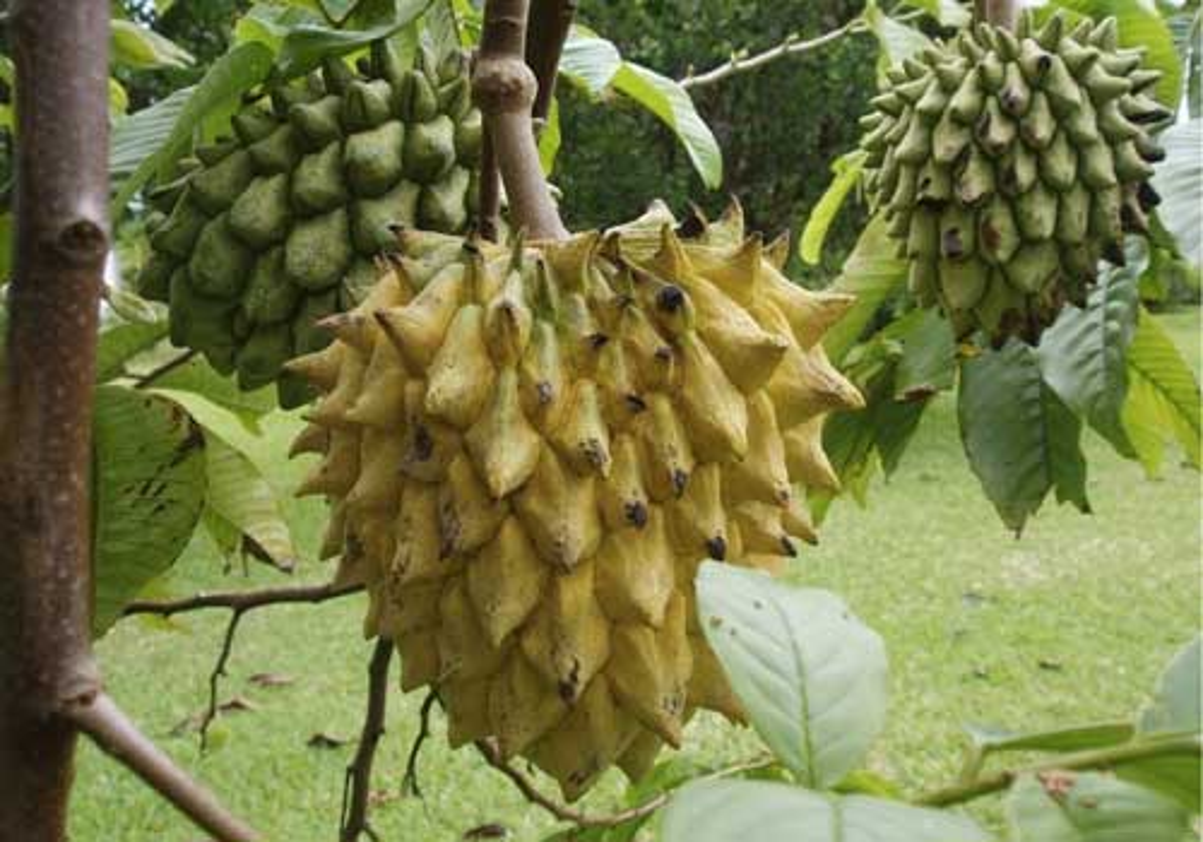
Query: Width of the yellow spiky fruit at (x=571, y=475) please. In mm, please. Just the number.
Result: 137
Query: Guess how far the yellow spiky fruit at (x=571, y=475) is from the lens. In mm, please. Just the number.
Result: 501
